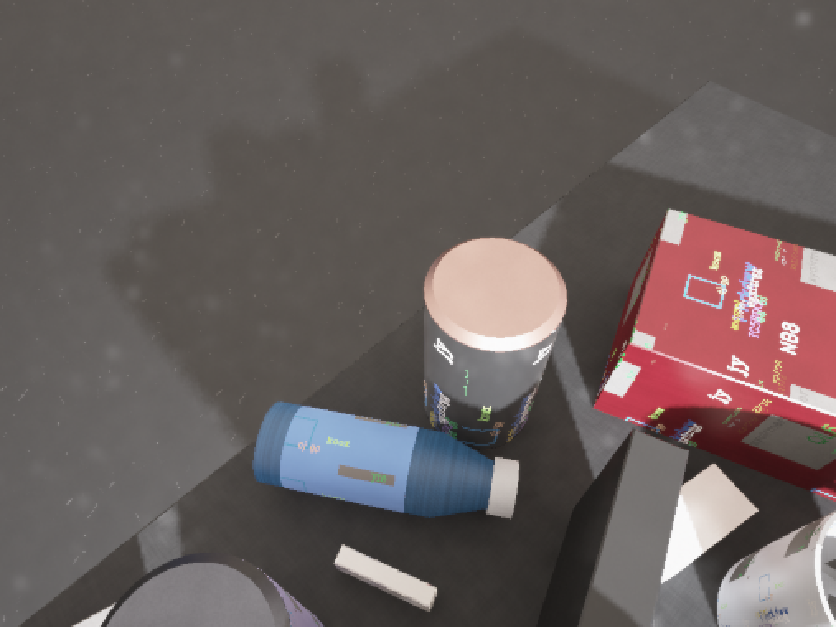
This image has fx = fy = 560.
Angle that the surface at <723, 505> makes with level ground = 0 degrees
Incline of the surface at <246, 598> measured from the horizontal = 0 degrees
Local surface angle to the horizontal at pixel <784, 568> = 90 degrees
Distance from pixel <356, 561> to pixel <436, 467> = 6.3 cm
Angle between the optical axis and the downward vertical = 35 degrees
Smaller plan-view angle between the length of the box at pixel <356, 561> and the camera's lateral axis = 23 degrees
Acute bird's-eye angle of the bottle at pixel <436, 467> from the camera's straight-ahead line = 78 degrees
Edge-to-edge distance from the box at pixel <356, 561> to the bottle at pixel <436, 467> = 2.2 cm
